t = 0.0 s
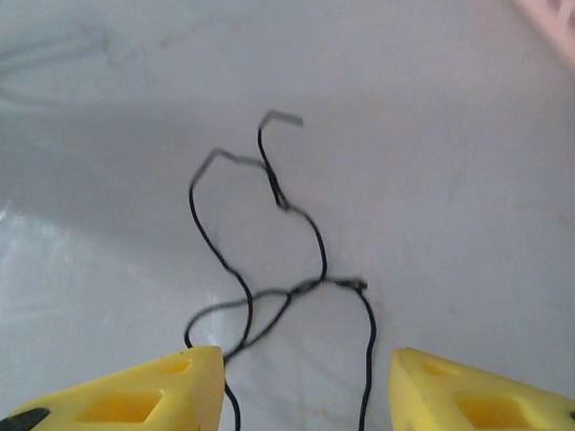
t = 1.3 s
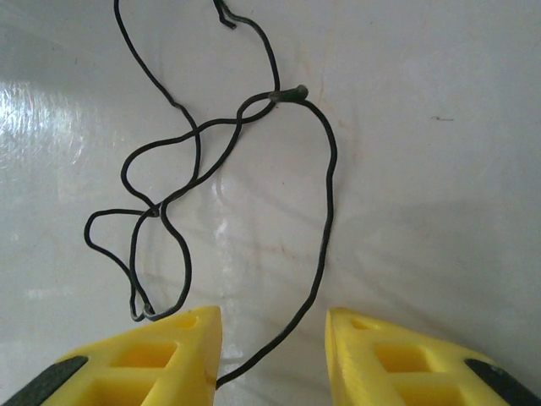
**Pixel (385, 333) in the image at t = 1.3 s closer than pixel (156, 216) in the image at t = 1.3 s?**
Yes

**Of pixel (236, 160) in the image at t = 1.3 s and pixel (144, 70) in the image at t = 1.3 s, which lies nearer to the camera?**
Pixel (236, 160) in the image at t = 1.3 s

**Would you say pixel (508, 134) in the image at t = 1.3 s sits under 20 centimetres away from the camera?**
Yes

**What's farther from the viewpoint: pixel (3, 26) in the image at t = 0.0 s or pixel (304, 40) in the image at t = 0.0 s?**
Pixel (3, 26) in the image at t = 0.0 s

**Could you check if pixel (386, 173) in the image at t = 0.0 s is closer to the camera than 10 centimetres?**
No

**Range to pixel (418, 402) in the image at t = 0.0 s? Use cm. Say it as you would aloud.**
Seven centimetres

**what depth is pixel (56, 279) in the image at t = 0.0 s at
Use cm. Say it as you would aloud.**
Twenty-two centimetres

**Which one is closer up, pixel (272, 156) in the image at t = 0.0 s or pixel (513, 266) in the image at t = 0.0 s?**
Pixel (513, 266) in the image at t = 0.0 s

